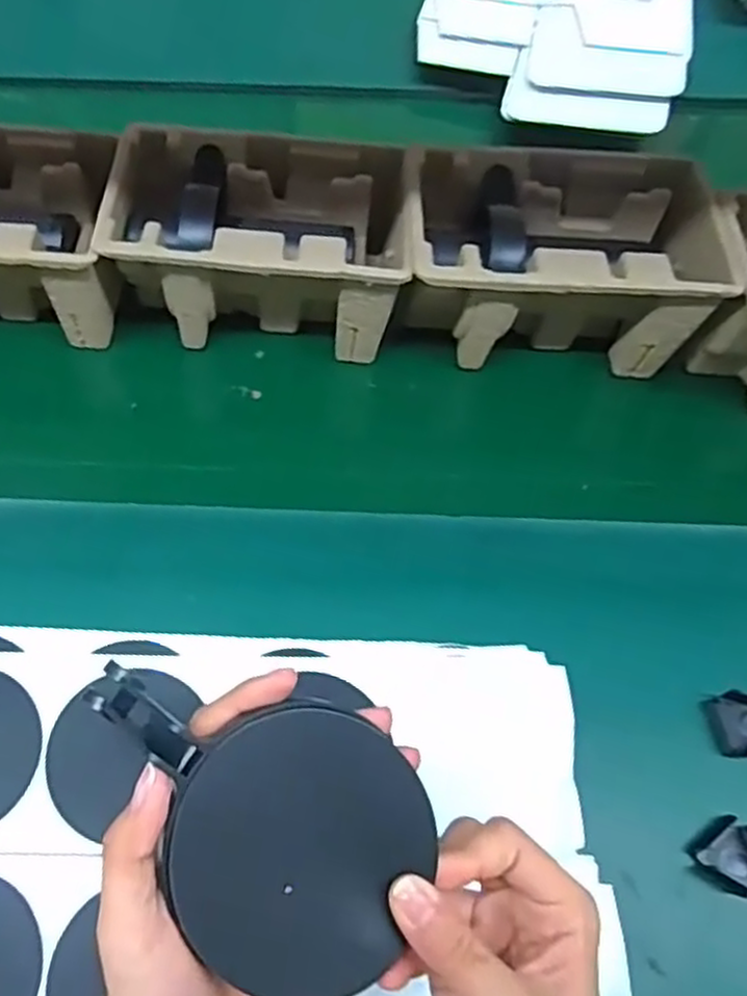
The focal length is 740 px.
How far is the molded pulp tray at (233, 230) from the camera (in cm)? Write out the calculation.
Opposite edges: (92, 244), (408, 244)
True size ≈ 24.8 cm
Size in pixels = 408 - 92 = 316 px
Distance = focal length × true size / size in pixels = 740 × 24.8 / 316 = 58.1 cm
